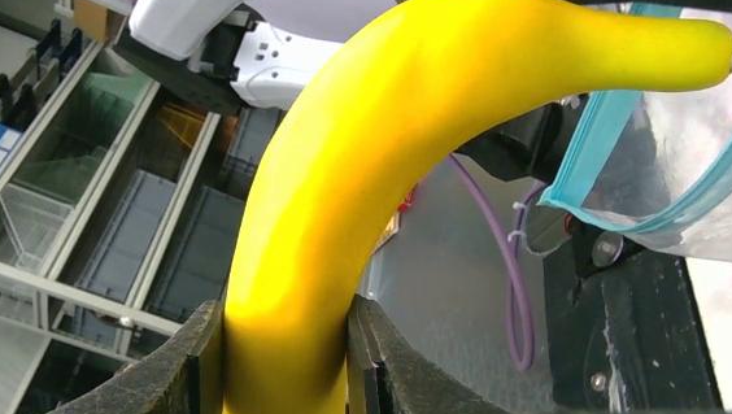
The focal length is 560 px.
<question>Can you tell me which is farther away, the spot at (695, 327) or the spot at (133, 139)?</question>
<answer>the spot at (133, 139)</answer>
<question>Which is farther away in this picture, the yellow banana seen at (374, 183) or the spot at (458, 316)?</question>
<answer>the spot at (458, 316)</answer>
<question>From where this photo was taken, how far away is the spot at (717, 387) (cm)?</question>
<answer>about 32.1 centimetres</answer>
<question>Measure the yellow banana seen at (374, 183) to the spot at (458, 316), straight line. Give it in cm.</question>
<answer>about 52.9 centimetres</answer>
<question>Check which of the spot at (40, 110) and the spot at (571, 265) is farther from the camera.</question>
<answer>the spot at (40, 110)</answer>
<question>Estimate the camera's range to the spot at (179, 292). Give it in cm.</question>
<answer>about 204.3 centimetres</answer>
